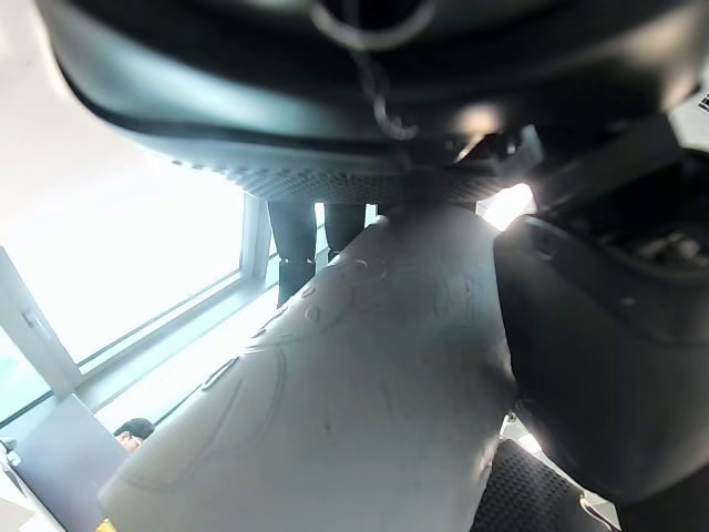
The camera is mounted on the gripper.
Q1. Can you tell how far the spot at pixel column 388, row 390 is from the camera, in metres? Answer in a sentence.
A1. The distance between the lens and the spot at pixel column 388, row 390 is 0.060 m.

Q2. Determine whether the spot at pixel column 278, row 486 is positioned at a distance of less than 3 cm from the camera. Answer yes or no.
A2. No.

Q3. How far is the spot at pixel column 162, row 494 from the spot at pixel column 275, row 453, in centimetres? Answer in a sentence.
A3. The spot at pixel column 162, row 494 and the spot at pixel column 275, row 453 are 1.8 cm apart.

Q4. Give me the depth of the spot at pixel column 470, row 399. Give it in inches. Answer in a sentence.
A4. Along the camera's viewing axis, the spot at pixel column 470, row 399 is 2.5 in out.

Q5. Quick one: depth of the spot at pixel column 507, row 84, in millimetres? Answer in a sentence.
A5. From the lens, the spot at pixel column 507, row 84 is about 42 mm away.

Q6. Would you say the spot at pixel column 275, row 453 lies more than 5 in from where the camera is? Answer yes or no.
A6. No.

